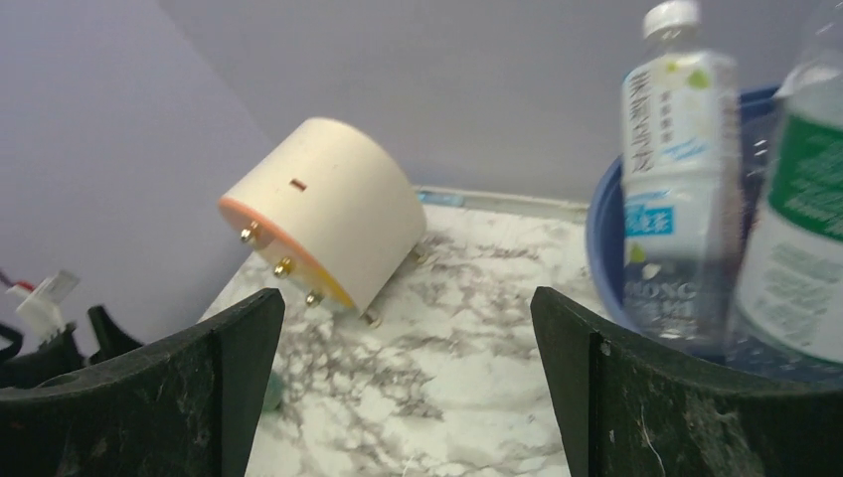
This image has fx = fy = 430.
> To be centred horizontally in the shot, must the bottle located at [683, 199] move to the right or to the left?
left
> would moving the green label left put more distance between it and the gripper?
no
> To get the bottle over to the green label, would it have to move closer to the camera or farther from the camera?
closer
